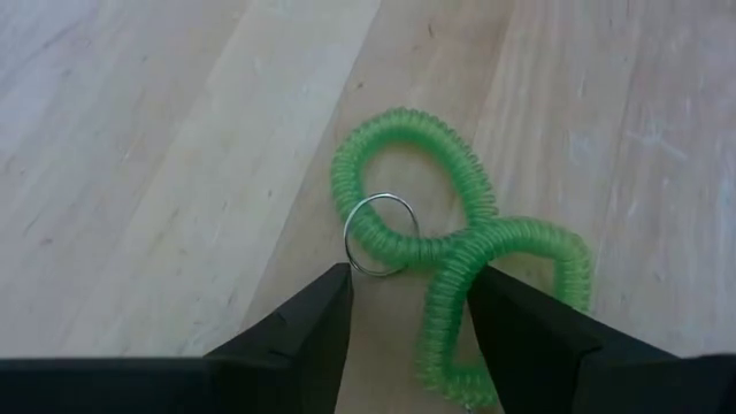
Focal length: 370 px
Input: I'm trying to aim at the green spring keychain @ <461, 248> — tell me the sideways and up/down shift. Answer in centimetres.
Output: 1.3 right and 1.3 up
Input: left/right + up/down from the gripper's centerline to the green coil @ <443, 334>
Answer in centimetres.
Output: 0.8 right and 0.6 down
